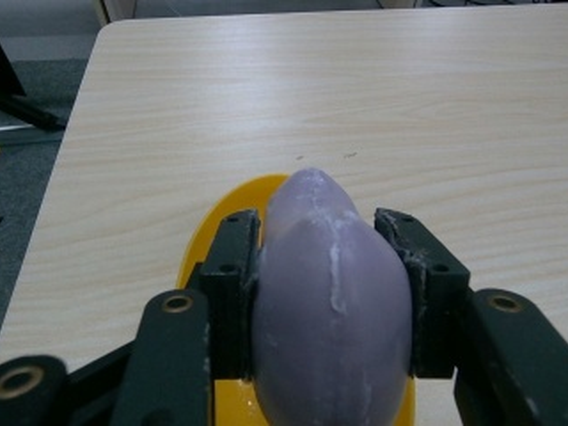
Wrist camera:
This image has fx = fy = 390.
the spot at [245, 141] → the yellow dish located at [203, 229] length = 132 mm
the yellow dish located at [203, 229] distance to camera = 143 mm
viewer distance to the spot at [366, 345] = 66 mm
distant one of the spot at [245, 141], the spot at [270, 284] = The spot at [245, 141]
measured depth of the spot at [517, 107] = 296 mm
